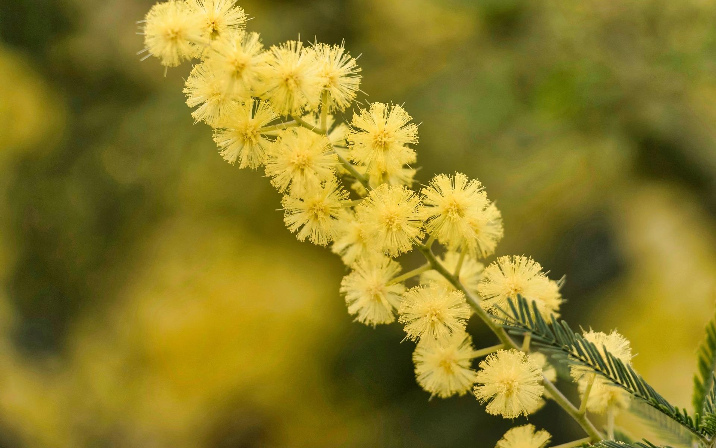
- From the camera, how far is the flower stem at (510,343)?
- Approximately 2.4in
